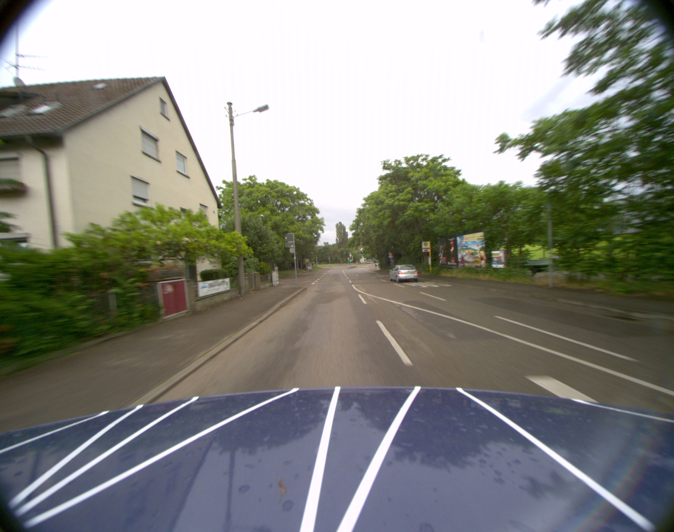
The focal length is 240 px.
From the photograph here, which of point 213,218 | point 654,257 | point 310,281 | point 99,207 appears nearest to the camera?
point 654,257

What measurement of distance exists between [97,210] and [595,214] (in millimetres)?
20426

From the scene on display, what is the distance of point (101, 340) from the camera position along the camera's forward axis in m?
5.30

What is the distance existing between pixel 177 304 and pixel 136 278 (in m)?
1.45

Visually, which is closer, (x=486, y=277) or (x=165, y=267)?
(x=165, y=267)

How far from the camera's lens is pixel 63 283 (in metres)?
4.88

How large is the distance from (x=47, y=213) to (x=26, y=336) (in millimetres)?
6720

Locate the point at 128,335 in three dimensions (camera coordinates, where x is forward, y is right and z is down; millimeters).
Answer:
(5900, -5223, 1667)

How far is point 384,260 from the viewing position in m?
49.1

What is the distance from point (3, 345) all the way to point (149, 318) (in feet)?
9.45

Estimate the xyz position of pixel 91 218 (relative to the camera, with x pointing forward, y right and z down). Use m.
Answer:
(8.68, -9.07, -1.84)

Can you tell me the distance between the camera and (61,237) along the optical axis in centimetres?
806

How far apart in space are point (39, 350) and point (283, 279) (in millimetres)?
26133

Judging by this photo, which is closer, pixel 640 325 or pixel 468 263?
pixel 640 325

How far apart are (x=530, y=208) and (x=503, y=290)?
4.02 metres

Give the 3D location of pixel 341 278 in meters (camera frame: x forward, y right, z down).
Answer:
(29.51, 0.43, 1.19)

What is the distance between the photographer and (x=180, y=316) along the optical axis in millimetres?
7799

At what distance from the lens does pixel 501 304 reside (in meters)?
9.26

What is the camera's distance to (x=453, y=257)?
20488 mm

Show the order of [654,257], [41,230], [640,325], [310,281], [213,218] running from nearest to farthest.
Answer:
[640,325]
[654,257]
[41,230]
[213,218]
[310,281]

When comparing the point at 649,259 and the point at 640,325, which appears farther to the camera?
the point at 649,259

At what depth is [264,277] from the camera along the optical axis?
56.7 feet

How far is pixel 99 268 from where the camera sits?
18.8 ft
